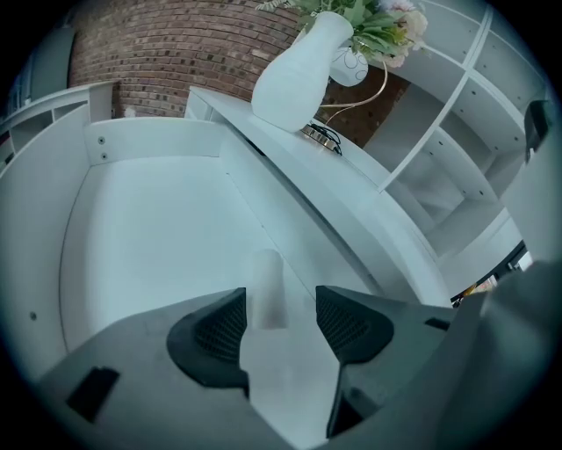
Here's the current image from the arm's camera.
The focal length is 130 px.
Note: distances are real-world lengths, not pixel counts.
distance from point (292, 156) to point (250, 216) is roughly 13.9 cm
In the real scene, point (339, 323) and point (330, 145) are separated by 48.2 cm, point to point.
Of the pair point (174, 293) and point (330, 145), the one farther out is point (330, 145).
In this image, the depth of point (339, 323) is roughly 6.3 cm.
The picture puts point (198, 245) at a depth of 14.1 cm.
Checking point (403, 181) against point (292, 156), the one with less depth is point (292, 156).
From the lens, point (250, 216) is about 21.1 cm away.
